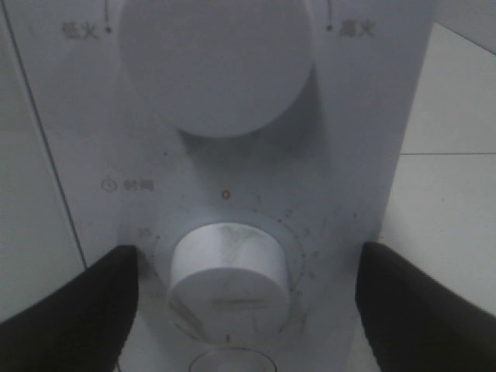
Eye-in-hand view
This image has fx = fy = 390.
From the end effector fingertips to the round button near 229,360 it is 5.5 cm.
